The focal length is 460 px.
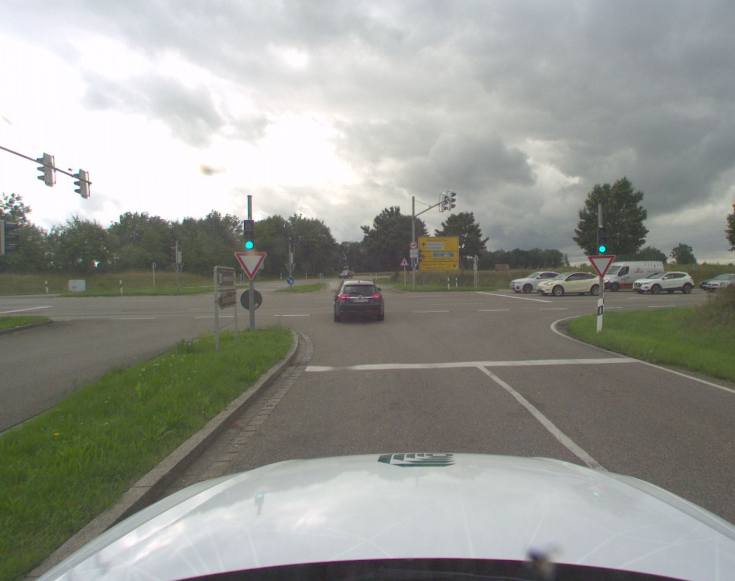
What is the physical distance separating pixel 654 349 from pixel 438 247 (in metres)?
29.3

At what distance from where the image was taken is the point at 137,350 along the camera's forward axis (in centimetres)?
1160

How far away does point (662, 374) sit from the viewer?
694 cm

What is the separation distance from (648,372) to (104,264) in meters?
55.6

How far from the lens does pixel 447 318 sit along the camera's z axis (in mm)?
17365

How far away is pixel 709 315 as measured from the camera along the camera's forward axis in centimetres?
1250

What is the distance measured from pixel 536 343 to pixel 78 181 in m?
22.6

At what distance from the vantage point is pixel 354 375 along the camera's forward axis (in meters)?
7.69

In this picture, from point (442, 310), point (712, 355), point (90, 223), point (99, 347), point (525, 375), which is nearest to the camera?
point (525, 375)

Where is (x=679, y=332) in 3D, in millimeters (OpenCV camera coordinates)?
(8668, 1140, 12020)

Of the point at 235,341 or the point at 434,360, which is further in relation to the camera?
the point at 235,341

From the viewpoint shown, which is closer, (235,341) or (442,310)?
(235,341)

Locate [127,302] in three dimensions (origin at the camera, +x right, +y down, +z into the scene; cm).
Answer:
(-1406, 63, 2888)

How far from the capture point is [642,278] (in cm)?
3213

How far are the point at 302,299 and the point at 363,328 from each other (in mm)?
14489

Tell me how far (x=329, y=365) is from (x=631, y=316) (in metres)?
12.2

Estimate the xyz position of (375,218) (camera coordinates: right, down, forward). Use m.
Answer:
(1.56, -10.79, 69.58)

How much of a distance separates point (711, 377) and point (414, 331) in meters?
7.95

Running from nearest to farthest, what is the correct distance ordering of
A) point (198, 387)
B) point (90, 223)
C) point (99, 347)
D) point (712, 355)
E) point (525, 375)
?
1. point (198, 387)
2. point (525, 375)
3. point (712, 355)
4. point (99, 347)
5. point (90, 223)

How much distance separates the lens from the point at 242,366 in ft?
24.8

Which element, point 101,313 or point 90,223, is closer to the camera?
point 101,313

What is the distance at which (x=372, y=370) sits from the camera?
26.4 feet

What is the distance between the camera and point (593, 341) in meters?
10.7
